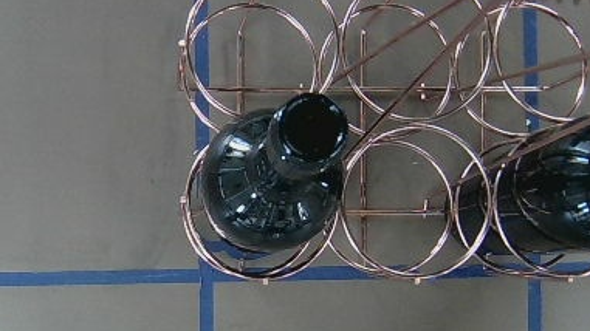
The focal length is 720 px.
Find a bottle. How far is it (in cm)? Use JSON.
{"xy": [295, 203], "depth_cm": 33.7}
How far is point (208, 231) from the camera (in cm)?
50.1
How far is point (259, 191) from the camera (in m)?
0.331
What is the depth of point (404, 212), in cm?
51.2
